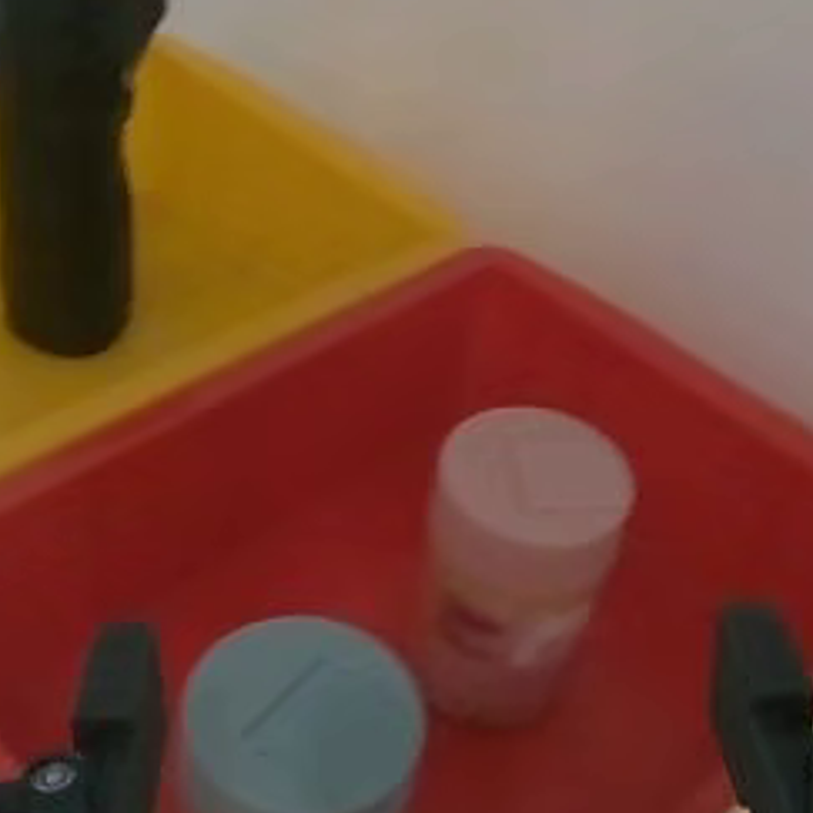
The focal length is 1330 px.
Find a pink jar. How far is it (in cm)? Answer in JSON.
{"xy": [533, 490], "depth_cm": 33.2}
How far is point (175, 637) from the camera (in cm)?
38.1
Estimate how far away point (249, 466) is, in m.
0.389
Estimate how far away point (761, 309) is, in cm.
44.9
